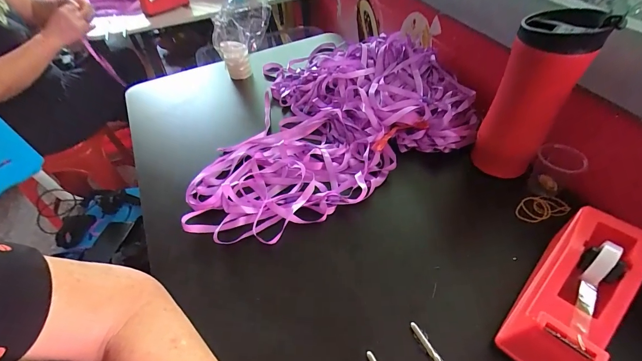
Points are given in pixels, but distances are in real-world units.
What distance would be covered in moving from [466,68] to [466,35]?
62 mm

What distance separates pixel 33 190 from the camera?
2.732 feet

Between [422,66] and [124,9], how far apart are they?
124.2cm

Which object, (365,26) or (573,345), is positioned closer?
(573,345)

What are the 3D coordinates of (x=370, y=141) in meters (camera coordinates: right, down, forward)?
(0.072, -0.056, 0.449)

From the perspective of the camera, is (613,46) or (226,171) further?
(226,171)

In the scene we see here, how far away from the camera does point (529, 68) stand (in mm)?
323

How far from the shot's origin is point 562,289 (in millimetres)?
256

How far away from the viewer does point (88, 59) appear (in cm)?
113.3

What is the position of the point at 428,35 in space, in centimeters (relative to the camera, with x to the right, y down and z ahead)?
(22.1, -29.8, 63.5)

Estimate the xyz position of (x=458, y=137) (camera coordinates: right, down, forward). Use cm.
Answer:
(19.5, -6.2, 43.9)

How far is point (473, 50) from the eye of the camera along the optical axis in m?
0.511

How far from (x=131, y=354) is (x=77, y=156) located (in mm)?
1217

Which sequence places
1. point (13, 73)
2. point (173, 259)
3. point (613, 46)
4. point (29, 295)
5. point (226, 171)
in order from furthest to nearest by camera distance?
point (13, 73) → point (226, 171) → point (173, 259) → point (613, 46) → point (29, 295)

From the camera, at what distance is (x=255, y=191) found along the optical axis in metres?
0.420

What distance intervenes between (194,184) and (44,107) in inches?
42.57

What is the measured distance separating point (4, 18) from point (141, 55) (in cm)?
39.0

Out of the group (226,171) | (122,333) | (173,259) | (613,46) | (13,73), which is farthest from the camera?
(13,73)

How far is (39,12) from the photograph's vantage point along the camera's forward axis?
1.102 meters

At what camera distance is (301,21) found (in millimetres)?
1594

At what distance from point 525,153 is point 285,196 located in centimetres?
31.2

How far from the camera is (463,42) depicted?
523mm

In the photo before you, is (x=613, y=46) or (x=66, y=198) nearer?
(x=613, y=46)
